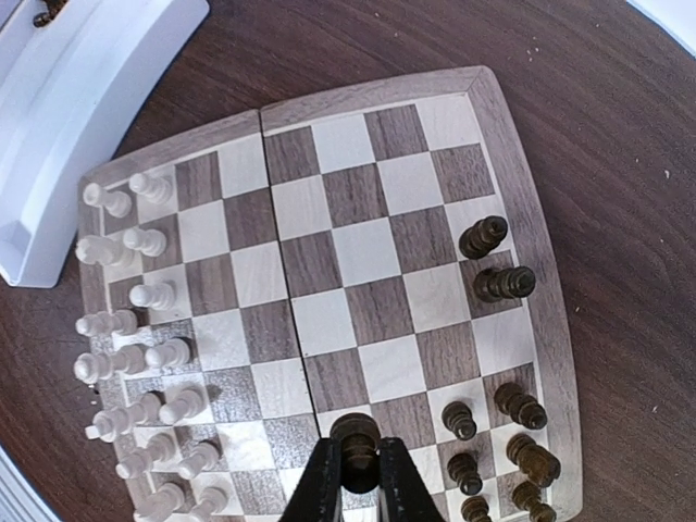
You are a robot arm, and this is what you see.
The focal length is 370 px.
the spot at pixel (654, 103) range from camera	211 millimetres
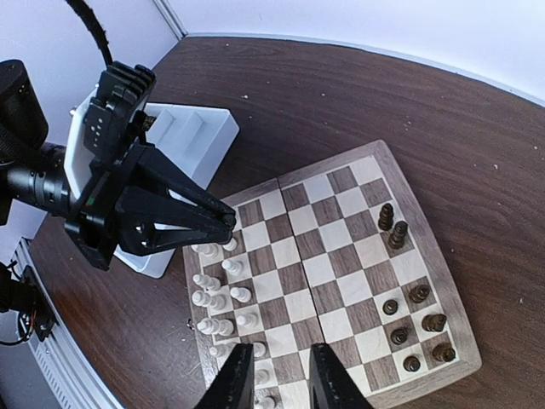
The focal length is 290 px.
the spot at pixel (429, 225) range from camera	302 millimetres
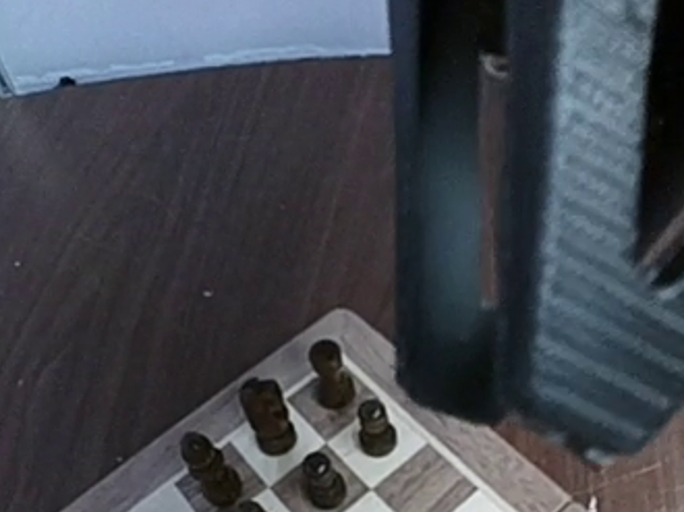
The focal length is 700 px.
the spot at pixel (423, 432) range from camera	279 millimetres
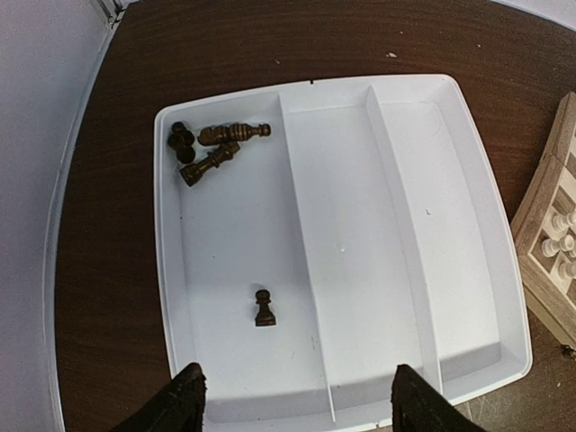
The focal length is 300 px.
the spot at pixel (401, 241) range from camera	236 millimetres
